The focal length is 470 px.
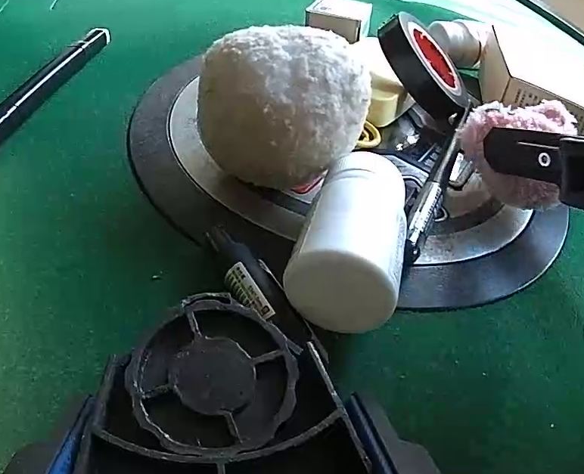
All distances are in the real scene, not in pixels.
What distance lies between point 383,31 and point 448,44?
0.300 ft

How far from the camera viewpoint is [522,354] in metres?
0.15

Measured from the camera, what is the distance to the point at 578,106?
201 mm

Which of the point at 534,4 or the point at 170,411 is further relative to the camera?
the point at 534,4

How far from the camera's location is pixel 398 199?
15.2 cm

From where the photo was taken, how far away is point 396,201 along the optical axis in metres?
0.15

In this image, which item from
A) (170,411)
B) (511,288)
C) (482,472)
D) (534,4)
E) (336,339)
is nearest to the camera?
(170,411)

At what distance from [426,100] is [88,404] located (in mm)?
201

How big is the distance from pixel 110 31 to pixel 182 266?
249mm

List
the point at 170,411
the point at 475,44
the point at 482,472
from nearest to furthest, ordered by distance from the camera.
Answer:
1. the point at 170,411
2. the point at 482,472
3. the point at 475,44

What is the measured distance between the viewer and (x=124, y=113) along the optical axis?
0.740 feet

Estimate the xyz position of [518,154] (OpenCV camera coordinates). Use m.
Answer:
(0.089, -0.034, 0.165)

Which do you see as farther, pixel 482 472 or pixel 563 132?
pixel 563 132

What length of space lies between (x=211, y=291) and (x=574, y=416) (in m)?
0.14

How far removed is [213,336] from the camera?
11.2 cm

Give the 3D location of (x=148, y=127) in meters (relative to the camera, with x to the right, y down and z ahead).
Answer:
(-0.069, -0.055, 0.217)

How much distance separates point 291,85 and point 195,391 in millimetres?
96

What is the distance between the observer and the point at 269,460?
9.0 cm

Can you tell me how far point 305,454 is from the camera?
0.09m

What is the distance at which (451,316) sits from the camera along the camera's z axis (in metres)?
0.16

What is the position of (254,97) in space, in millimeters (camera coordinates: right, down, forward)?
(-11, -44, 143)

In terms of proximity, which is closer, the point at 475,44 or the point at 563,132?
the point at 563,132

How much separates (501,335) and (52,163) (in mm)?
202
